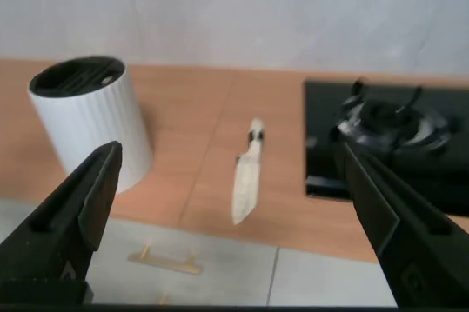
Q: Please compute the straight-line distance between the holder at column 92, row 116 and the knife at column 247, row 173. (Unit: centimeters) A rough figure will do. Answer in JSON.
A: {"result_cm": 26}
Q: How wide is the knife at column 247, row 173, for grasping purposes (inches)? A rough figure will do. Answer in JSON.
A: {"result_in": 2}
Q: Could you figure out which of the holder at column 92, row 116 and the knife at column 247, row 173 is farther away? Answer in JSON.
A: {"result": "knife"}
